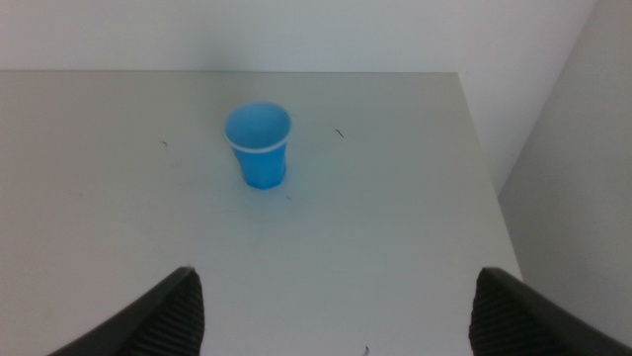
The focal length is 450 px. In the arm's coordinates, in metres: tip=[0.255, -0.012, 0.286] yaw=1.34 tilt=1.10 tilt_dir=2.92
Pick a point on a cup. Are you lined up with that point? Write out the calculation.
Cup: at (258, 125)
Going straight down, the gripper lands: below the picture
Offset right in the picture: about -0.071 m
Offset up in the picture: about 0.303 m
Picture right, in the arm's axes = (cos(yaw), sin(yaw)) = (cos(1.34), sin(1.34)) = (0.229, 0.973)
Picture up, in the arm's axes = (-sin(yaw), cos(yaw)) = (-0.973, 0.229)
Move = offset right * picture right + offset up * picture up = -0.071 * (0.229, 0.973) + 0.303 * (-0.973, 0.229) = (-0.311, 0.000) m
Target = tip + move = (0.255, -0.012) + (-0.311, 0.000) = (-0.056, -0.012) m
Distance to move = sqrt((-0.311)^2 + 0.000^2) = 0.311 m
Lined up (within 0.02 m)? 0.311 >= 0.02, so no
